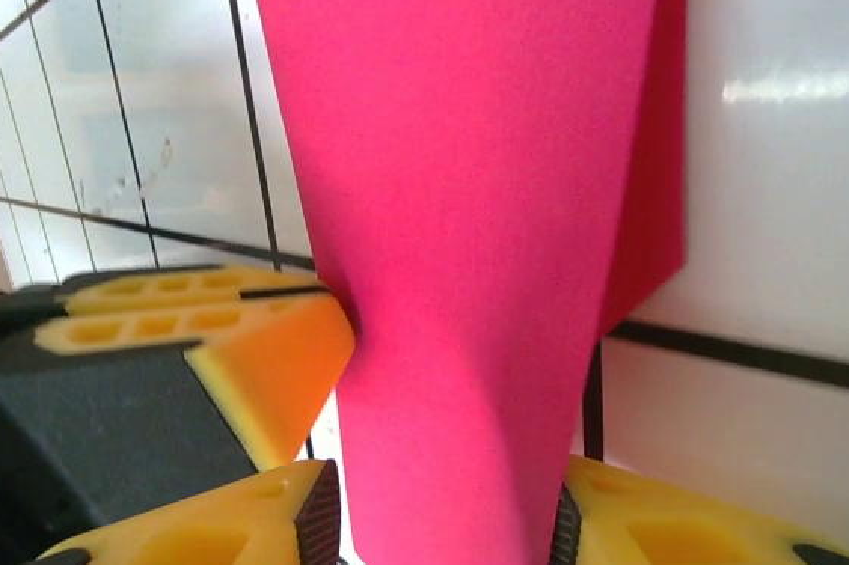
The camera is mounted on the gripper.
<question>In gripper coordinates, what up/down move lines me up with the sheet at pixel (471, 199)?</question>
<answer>0.036 meters up</answer>
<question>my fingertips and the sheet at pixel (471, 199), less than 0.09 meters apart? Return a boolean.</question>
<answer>true</answer>
